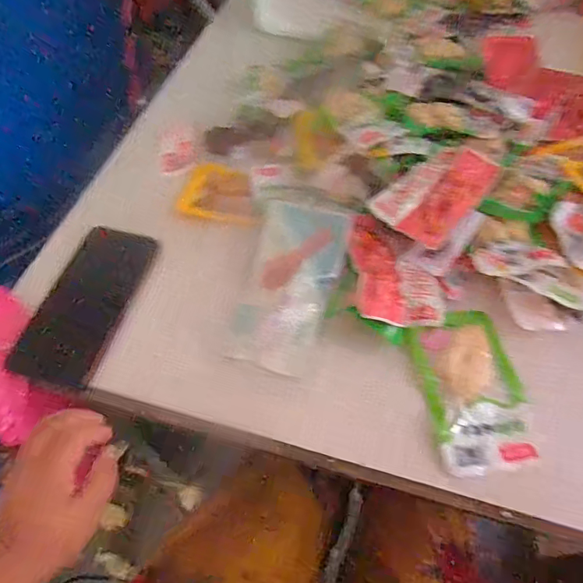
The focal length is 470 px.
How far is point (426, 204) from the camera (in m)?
0.45
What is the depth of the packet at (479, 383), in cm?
39.3
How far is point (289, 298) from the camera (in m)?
0.43
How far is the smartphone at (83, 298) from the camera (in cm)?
43.0
